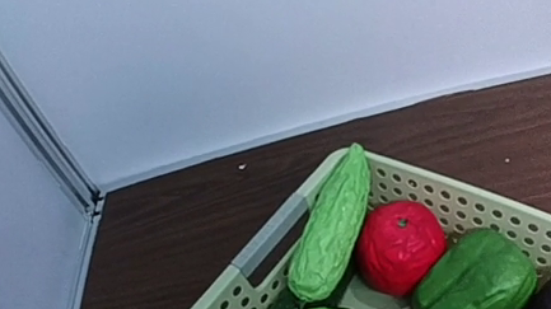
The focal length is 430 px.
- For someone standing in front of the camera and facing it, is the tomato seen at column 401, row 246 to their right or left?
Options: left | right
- left
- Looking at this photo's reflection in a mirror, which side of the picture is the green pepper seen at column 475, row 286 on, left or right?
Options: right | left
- left
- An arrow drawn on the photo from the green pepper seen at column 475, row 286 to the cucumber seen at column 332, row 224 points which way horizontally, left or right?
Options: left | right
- left
